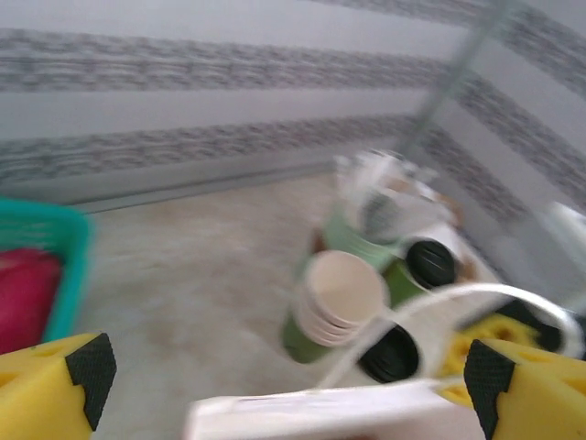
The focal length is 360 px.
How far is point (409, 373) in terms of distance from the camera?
48.2cm

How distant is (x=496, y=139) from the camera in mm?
736

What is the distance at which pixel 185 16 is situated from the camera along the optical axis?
423mm

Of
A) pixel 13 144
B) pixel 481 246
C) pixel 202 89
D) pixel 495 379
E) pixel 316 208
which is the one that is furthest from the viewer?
pixel 481 246

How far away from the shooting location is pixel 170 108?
0.506 meters

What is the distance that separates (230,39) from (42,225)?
321 mm

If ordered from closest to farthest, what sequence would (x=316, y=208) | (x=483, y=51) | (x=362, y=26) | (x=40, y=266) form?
1. (x=40, y=266)
2. (x=362, y=26)
3. (x=316, y=208)
4. (x=483, y=51)

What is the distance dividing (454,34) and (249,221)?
536 mm

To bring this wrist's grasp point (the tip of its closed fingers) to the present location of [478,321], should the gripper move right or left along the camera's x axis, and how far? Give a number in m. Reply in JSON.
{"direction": "right", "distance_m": 0.107}

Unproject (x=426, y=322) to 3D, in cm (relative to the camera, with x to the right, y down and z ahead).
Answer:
(22.6, 16.1, 58.2)

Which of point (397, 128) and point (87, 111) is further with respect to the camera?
point (397, 128)

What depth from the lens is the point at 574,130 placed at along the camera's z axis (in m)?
0.627

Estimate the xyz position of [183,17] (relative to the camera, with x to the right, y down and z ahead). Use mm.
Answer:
(-122, -243, 423)

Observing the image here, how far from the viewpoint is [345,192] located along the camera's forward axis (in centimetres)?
44.3

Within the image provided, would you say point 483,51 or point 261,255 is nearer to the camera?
point 261,255

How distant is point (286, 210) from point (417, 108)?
16.84 inches

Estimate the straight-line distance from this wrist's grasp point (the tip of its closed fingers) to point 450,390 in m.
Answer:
0.153

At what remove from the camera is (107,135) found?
488mm

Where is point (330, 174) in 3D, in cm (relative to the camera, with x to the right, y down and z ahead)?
(9.3, -10.2, 75.9)

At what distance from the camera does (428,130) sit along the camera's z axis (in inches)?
33.87

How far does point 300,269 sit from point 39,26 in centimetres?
43.8

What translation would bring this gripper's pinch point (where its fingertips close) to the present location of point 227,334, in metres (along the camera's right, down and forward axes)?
(-0.078, 0.110, 0.374)

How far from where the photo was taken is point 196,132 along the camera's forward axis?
561mm

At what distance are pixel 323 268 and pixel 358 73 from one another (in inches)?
16.12

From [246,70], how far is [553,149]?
1.886 ft

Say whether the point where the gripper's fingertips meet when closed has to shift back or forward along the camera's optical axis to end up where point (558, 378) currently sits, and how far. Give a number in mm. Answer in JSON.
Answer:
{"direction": "back", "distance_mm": 24}

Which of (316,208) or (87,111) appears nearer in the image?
(87,111)
